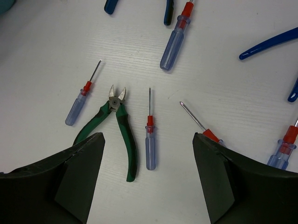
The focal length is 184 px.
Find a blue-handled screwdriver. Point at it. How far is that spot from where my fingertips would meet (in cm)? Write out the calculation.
Where the fingertips would meet: pixel (147, 137), depth ≈ 14.9 cm
Blue-handled screwdriver: pixel (150, 140), depth ≈ 28.1 cm
Ahead = object depth - fingertip depth = 28.1 - 14.9 = 13.2 cm
Right of the fingertips ≈ 0.4 cm
Down from the fingertips ≈ 2.4 cm
Distance = √(ahead² + right² + down²) = √(13.2² + 0.4² + 2.4²) = 13.4 cm
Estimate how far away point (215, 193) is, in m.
0.097
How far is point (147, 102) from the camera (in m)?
0.292
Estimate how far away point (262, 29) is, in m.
0.251
